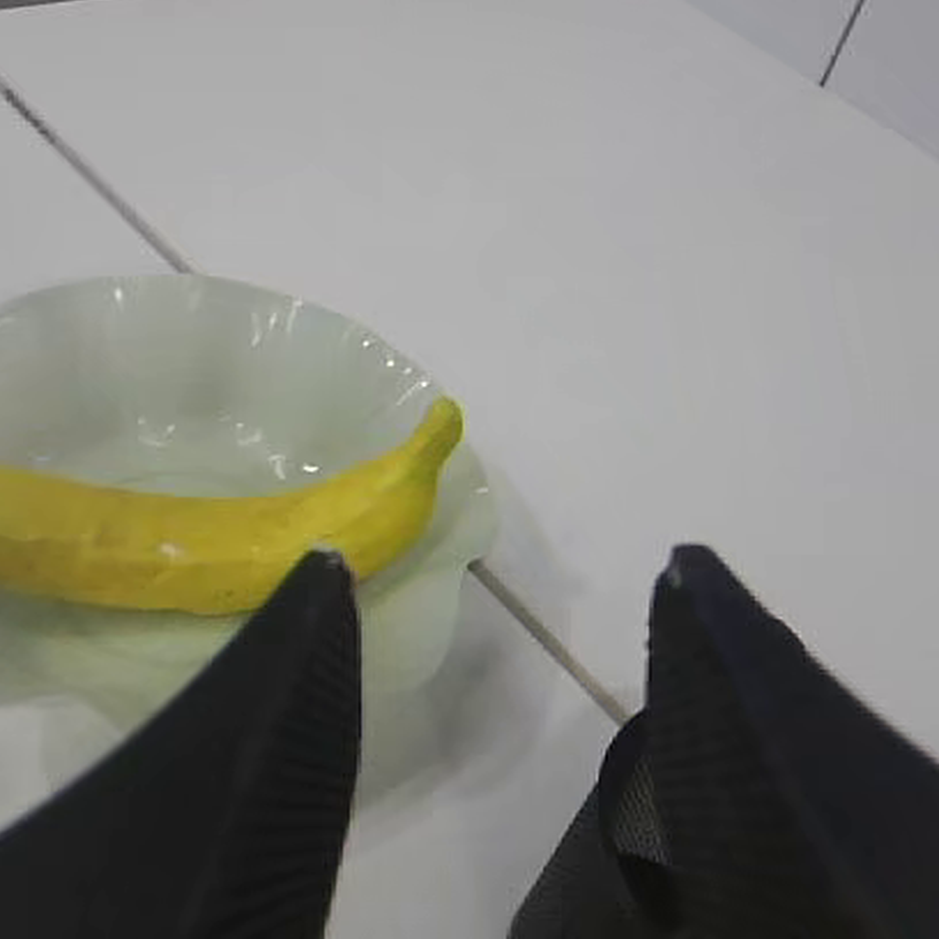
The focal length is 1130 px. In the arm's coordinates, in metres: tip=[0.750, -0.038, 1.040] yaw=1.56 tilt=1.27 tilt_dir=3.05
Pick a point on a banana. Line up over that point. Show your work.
Banana: pixel (139, 528)
Spot straight below the gripper: below the picture
Error right in the picture ≈ -0.063 m
Error up in the picture ≈ 0.178 m
Picture right, in the arm's axes = (cos(yaw), sin(yaw)) = (cos(1.56), sin(1.56)) = (0.011, 1.000)
Picture up, in the arm's axes = (-sin(yaw), cos(yaw)) = (-1.000, 0.011)
Move = error right × picture right + error up × picture up = -0.063 × (0.011, 1.000) + 0.178 × (-1.000, 0.011) = (-0.179, -0.061) m
New position = tip + move = (0.750, -0.038) + (-0.179, -0.061) = (0.571, -0.099) m
Distance to move = √((-0.179)² + (-0.061)²) = 0.189 m
Lined up before the move (within 0.02 m)? 0.189 ≥ 0.02, so no
